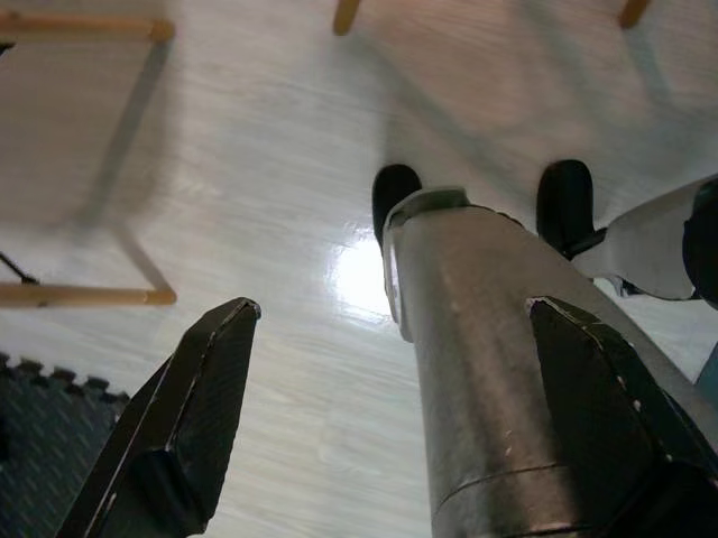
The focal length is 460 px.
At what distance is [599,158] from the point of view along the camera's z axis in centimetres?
60.2

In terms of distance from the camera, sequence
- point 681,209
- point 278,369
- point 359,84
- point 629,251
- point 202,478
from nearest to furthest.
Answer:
1. point 202,478
2. point 681,209
3. point 629,251
4. point 359,84
5. point 278,369

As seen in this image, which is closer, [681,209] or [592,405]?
[592,405]

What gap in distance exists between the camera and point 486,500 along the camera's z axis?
0.10 metres

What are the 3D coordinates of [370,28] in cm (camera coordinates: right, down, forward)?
(1.0, -30.0, 57.0)

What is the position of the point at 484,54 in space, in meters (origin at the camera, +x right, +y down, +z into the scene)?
(0.153, -0.271, 0.576)

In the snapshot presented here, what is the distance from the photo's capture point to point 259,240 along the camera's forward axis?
0.64 metres

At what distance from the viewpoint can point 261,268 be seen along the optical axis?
64.8 cm

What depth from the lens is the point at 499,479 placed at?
3.97 inches

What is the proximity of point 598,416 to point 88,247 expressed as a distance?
0.72 metres

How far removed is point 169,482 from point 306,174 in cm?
56.9

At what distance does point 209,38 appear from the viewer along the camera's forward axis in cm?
58.3

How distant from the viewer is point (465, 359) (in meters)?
0.13

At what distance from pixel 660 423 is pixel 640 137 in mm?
642

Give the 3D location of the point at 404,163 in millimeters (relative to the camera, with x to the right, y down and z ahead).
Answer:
(56, -140, 610)

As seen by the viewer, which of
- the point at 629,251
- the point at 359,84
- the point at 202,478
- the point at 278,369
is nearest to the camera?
the point at 202,478

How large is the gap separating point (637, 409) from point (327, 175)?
0.57m

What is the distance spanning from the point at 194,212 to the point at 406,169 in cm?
29.7

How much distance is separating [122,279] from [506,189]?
0.56 meters

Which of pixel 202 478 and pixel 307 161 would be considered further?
pixel 307 161

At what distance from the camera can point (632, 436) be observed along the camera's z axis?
7.1 cm

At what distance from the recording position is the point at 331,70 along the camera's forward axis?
0.58 m

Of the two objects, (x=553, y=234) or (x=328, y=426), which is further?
(x=328, y=426)
